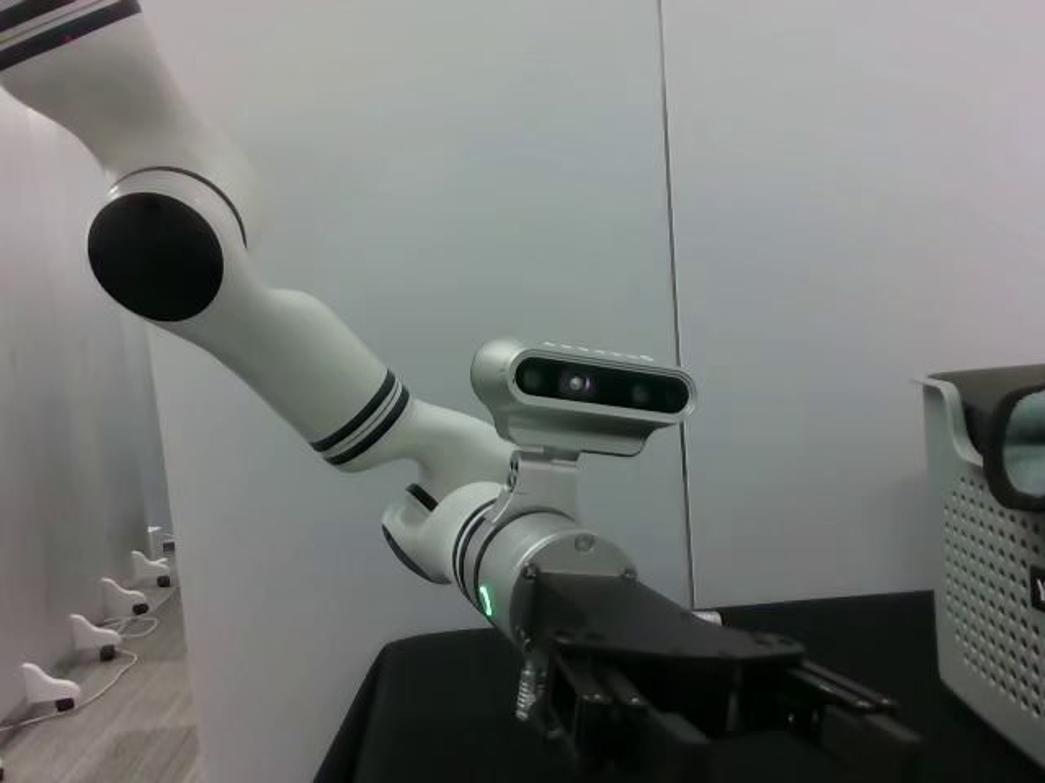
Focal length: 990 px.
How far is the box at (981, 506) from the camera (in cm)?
58.8
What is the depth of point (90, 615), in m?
2.363
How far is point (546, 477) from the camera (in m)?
0.426
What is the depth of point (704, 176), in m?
0.771
